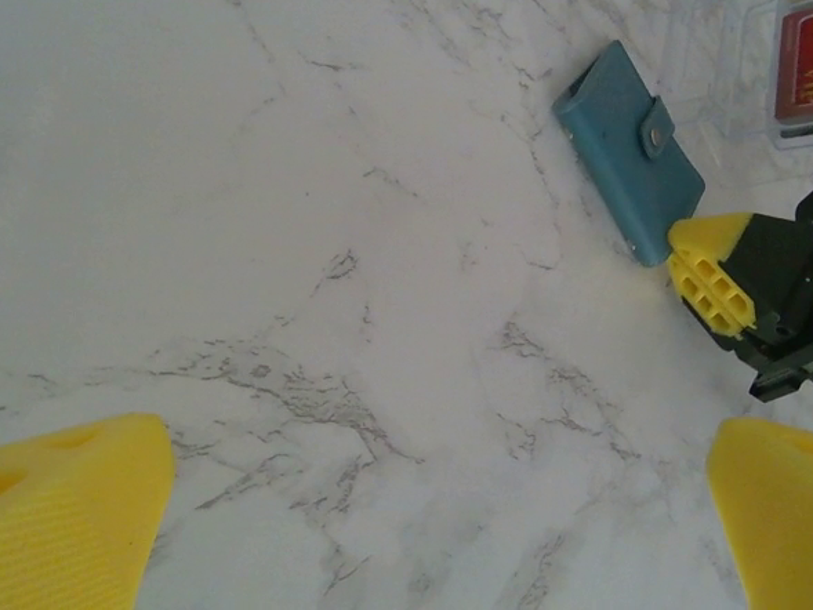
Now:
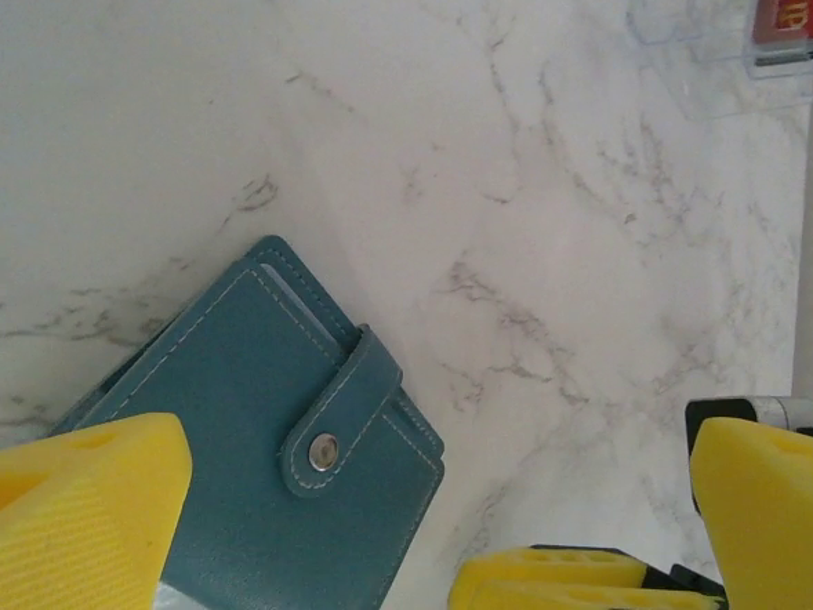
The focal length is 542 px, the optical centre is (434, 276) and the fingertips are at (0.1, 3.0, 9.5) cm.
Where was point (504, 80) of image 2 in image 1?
[544, 164]
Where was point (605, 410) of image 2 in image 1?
[658, 467]
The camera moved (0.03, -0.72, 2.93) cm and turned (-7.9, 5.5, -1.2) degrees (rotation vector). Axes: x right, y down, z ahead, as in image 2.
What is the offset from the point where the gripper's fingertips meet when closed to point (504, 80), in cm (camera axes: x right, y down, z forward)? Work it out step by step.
Same point in image 1: (544, 164)
Lens distortion: small
Corrected for the turn = (544, 164) rotated by (7.9, -5.5, 1.2) degrees = (497, 87)
Shift in x = 497 - 504 = -7 px, too small to triangulate
Estimated depth ~ 22.5 cm
Right of the camera = (x - centre x) * depth / focal length = (504 - 434) * 22.5 / 542 = 2.9 cm
Down from the camera = (y - centre y) * depth / focal length = (80 - 276) * 22.5 / 542 = -8.1 cm
From the fingertips = (right, down, depth) - fingertips = (2.9, -8.1, 22.5) - (0.1, 3.0, 9.5) = (2.8, -11.1, 13.0) cm
Between the fingers? no
